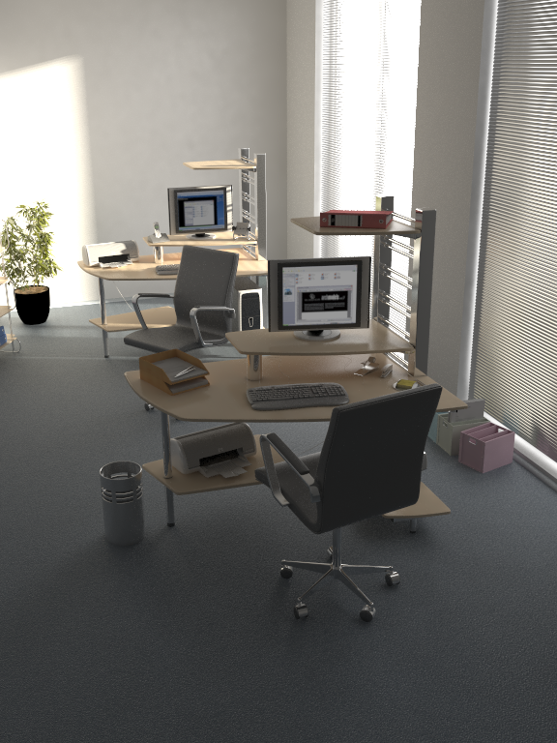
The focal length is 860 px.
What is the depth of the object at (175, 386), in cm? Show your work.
Endpoints: (140, 378), (209, 384)
Actual size ≈ 35.5 cm
Size in the image = √((209 - 140)² + (384 - 378)²) = 69 px
Depth = focal length · actual size / size in the image = 860 · 35.5 / 69 = 442.5 cm
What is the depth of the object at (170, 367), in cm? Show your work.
Endpoints: (140, 376), (202, 362)
Actual size ≈ 32.5 cm
Size in the image = √((202 - 140)² + (376 - 362)²) = 64 px
Depth = focal length · actual size / size in the image = 860 · 32.5 / 64 = 436.7 cm
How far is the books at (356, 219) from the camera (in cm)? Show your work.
Endpoints: (319, 219), (392, 219)
Actual size ≈ 36.1 cm
Size in the image = 392 - 319 = 73 px
Depth = focal length · actual size / size in the image = 860 · 36.1 / 73 = 425.3 cm
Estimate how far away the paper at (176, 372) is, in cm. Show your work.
Endpoints: (152, 364), (208, 373)
Actual size ≈ 28.5 cm
Size in the image = √((208 - 152)² + (373 - 364)²) = 57 px
Depth = focal length · actual size / size in the image = 860 · 28.5 / 57 = 430.0 cm
